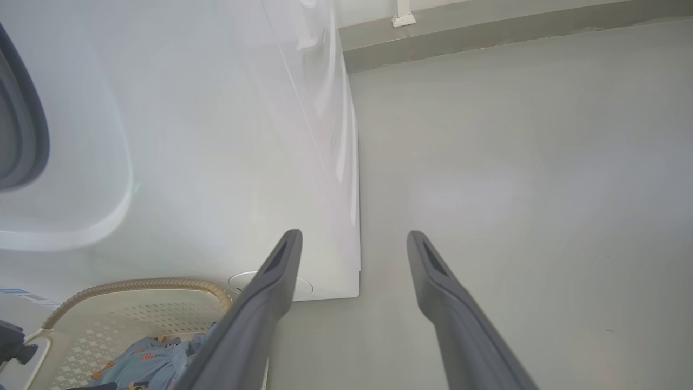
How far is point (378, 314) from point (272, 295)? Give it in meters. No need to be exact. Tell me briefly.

~0.34 m

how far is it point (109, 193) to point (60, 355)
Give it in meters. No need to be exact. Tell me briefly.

0.28 m

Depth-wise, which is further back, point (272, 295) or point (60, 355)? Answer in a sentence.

Point (60, 355), it's more distant.

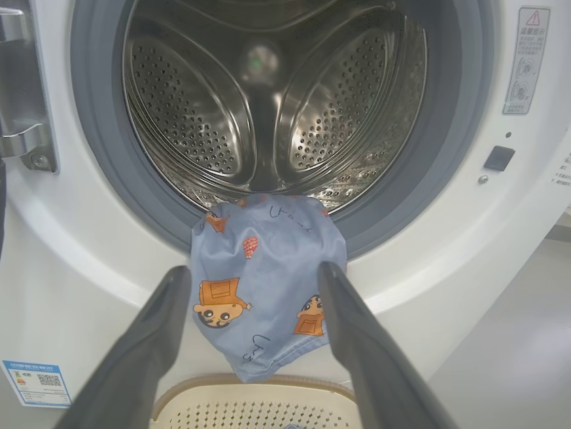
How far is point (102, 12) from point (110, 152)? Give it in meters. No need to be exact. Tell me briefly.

~0.10 m

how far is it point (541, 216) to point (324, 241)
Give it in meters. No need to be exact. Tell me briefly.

0.22 m

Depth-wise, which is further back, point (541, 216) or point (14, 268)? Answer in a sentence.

Point (541, 216), it's more distant.

